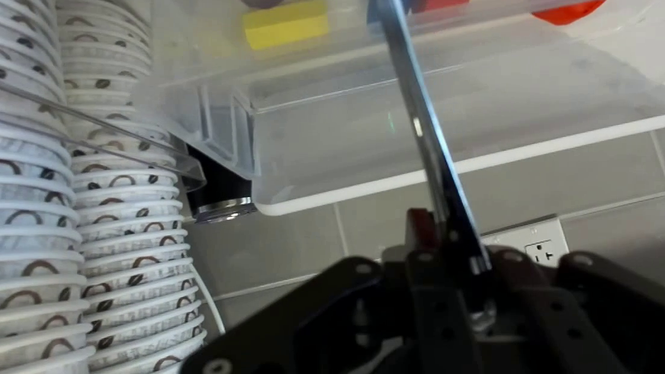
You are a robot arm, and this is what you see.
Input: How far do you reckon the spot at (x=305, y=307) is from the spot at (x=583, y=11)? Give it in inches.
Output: 12.5 inches
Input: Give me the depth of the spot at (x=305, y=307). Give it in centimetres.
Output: 10.5 centimetres
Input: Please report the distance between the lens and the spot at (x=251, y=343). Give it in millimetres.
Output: 94 millimetres
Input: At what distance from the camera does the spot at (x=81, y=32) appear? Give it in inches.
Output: 10.4 inches
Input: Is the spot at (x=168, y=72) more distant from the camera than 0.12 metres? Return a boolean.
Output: true
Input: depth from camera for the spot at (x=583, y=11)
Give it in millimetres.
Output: 310 millimetres
